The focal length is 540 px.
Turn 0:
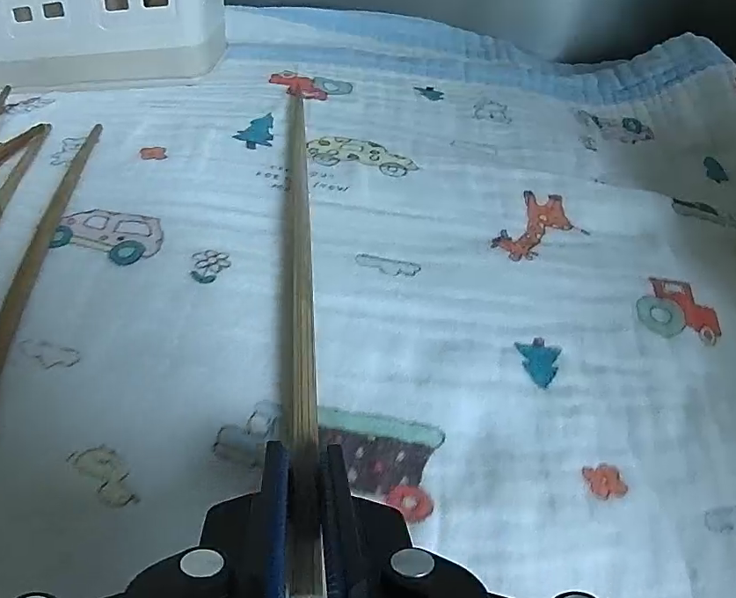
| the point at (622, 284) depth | 193 millimeters |
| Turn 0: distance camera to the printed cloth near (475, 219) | 209 millimeters |
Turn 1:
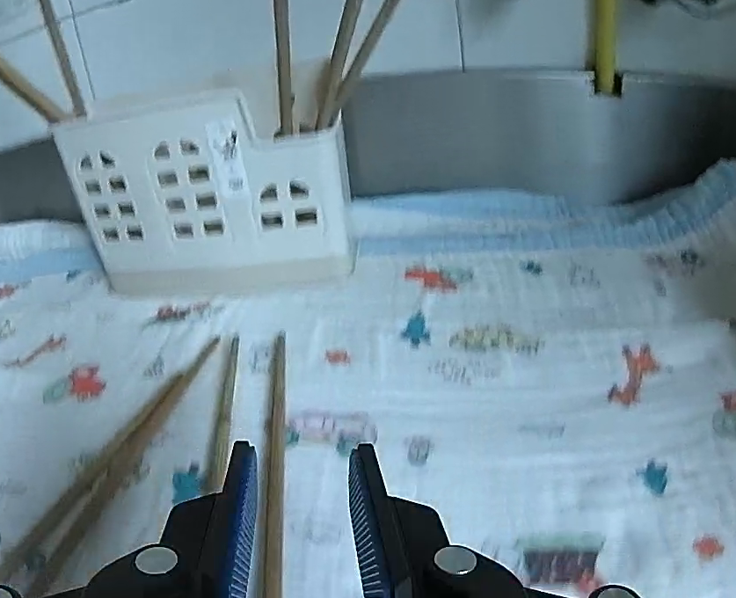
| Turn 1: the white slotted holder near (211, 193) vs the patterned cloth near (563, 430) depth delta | 87 millimeters |
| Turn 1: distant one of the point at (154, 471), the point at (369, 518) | the point at (154, 471) |
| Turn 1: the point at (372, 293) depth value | 356 millimeters |
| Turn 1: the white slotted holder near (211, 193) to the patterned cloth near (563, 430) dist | 248 millimeters |
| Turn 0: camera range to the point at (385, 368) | 156 millimeters |
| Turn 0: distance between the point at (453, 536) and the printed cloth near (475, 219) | 125 millimeters |
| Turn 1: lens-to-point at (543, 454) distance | 232 millimeters |
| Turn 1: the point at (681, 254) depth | 361 millimeters |
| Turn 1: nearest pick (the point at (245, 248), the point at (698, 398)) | the point at (698, 398) |
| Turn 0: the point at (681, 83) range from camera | 276 millimeters |
